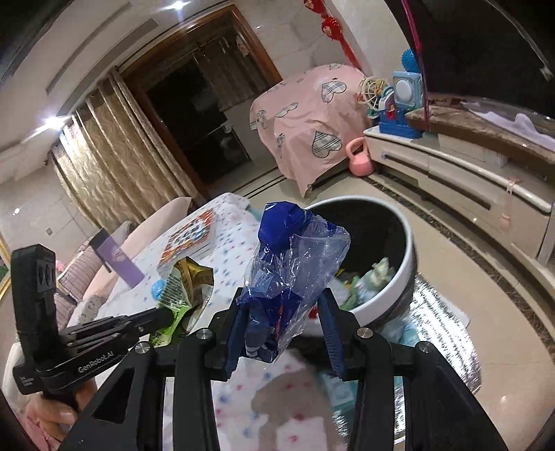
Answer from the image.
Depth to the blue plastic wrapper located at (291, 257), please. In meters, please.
0.107 m
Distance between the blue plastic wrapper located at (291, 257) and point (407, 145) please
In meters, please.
1.016 m
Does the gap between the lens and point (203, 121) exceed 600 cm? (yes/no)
No
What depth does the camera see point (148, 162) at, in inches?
74.6 in
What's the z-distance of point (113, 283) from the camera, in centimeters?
135.4 cm
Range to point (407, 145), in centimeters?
81.0 cm
